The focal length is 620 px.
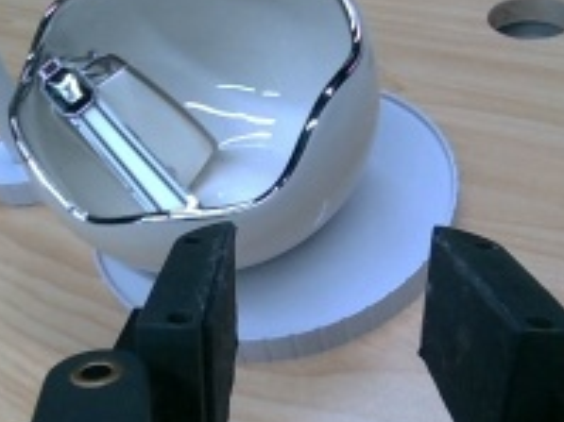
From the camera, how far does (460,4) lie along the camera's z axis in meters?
0.395

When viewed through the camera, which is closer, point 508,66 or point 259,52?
point 259,52

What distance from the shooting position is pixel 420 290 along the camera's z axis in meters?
0.244

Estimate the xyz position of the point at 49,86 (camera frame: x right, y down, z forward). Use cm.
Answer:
(-8.8, -4.7, 23.6)

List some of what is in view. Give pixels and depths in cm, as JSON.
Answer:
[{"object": "white bowl", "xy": [250, 86], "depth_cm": 27.7}]

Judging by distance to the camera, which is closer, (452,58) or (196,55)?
(196,55)

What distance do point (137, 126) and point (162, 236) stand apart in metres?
0.071

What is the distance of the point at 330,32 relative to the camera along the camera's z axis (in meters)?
0.235

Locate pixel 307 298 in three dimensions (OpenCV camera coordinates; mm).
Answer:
(10, 34, 237)

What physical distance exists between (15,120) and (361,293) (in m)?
0.140

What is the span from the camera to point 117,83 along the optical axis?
25.0 cm

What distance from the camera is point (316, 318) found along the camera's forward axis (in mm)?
230

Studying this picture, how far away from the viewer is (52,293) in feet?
0.919

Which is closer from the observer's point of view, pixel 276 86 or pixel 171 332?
pixel 171 332

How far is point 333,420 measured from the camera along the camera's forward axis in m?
0.214

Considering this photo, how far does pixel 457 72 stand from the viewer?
345mm

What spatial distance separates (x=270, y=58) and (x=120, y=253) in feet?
0.360
